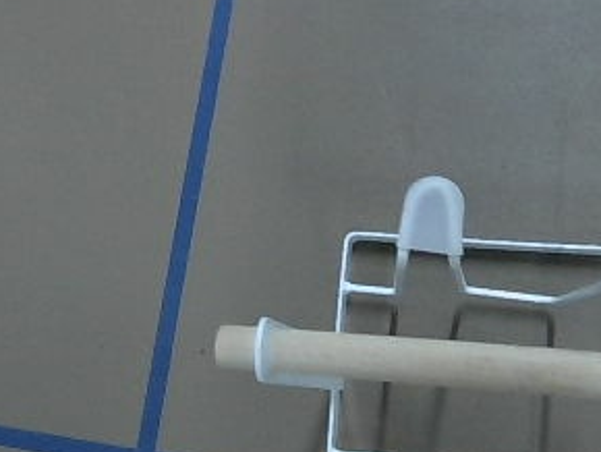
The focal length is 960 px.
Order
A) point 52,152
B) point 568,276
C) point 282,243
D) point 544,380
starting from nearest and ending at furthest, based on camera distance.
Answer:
point 544,380, point 568,276, point 282,243, point 52,152

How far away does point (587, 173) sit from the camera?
454 mm

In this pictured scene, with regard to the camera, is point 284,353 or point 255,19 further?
point 255,19

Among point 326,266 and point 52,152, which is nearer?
point 326,266

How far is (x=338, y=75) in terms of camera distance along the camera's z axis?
48.8 cm

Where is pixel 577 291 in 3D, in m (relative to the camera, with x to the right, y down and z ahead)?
(0.127, 0.030, 0.440)

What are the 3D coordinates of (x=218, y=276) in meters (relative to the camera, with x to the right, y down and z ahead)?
(-0.041, 0.026, 0.480)

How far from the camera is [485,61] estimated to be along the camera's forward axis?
474 millimetres

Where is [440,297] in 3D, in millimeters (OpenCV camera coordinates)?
(66, 34, 454)

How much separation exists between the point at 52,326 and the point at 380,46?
221mm

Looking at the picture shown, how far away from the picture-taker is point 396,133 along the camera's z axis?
1.562ft

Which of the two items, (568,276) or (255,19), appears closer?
(568,276)

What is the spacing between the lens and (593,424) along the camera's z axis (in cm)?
43.1

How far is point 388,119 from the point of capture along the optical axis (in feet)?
1.570

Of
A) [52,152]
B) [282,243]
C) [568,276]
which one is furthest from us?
[52,152]

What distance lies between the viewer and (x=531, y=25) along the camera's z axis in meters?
0.473

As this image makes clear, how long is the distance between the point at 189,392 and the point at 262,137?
13.4 cm

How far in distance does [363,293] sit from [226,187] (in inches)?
3.54

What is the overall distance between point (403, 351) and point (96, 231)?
256 mm

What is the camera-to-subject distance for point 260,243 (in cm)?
47.9

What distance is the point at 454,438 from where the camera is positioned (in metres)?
0.441

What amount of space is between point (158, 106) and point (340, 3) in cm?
10.9

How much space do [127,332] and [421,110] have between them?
0.185 m
